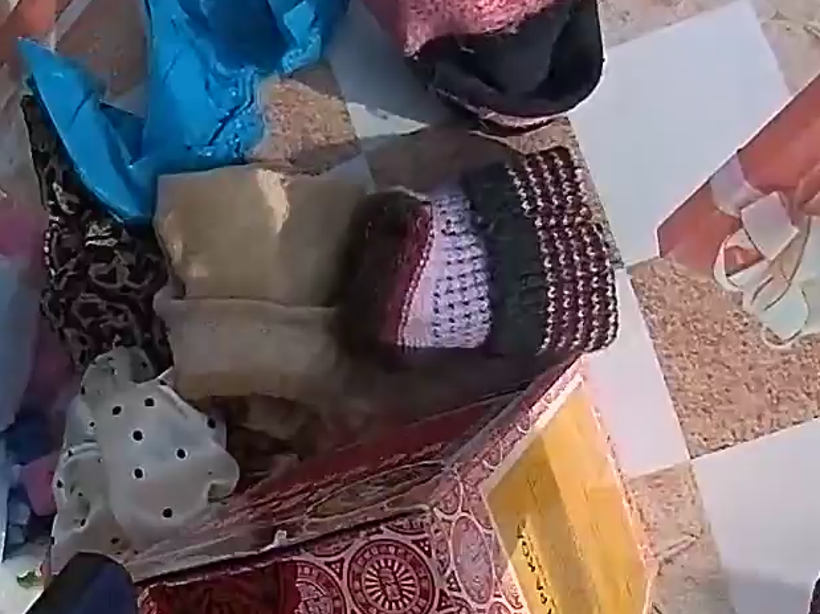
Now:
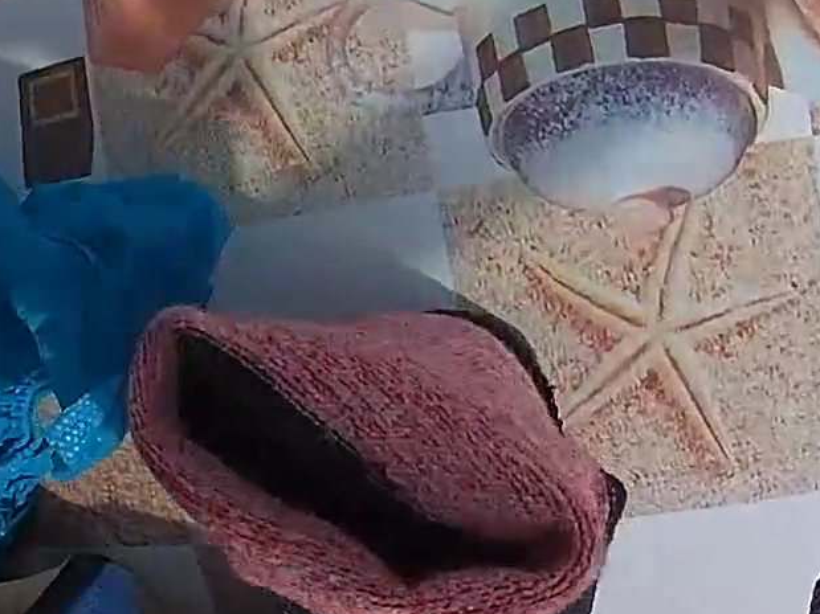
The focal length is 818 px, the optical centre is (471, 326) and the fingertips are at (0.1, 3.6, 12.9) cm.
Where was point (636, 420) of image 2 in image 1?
out of view
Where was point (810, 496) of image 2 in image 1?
[728, 7]
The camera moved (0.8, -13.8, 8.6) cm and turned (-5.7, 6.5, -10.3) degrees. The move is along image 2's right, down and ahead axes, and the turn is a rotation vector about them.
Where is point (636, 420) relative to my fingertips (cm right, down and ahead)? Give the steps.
Match in image 1: out of view, so can't triangulate
Depth by eye ≈ 14.3 cm
Right of the camera = (x − centre x) × depth / focal length = (636 − 471) × 14.3 / 818 = 2.9 cm
Down from the camera = (y − centre y) × depth / focal length = (420 − 326) × 14.3 / 818 = 1.6 cm
Offset = (right, down, depth) − fingertips = (2.9, 1.6, 14.3) − (0.1, 3.6, 12.9) = (2.8, -2.0, 1.4) cm
Between the fingers? no
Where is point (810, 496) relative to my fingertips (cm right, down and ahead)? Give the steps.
Match in image 1: (728, 7)
Lens distortion: too large to triangulate
Depth by eye ≈ 14.0 cm
Right of the camera ≈ 6.3 cm
Down from the camera ≈ 3.2 cm
Offset = (right, down, depth) − fingertips = (6.3, 3.2, 14.0) − (0.1, 3.6, 12.9) = (6.2, -0.4, 1.1) cm
Between the fingers? no
